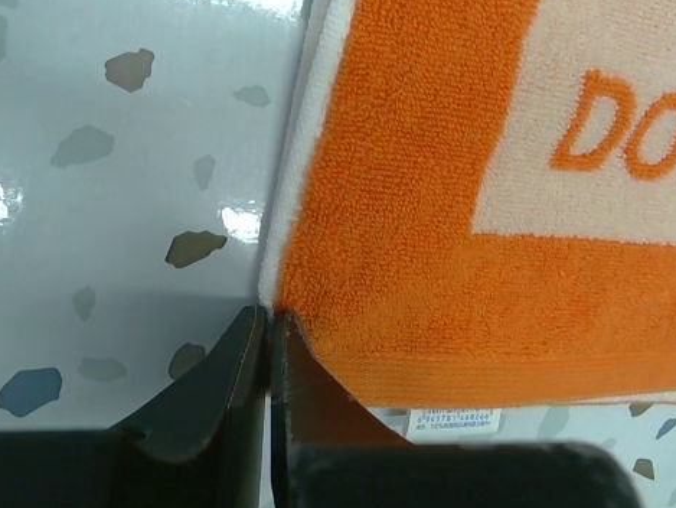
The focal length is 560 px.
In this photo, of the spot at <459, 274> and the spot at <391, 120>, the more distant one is the spot at <459, 274>.
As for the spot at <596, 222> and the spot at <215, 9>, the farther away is the spot at <596, 222>.
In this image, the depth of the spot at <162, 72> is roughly 0.121 m.
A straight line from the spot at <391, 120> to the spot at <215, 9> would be 0.050 m long.
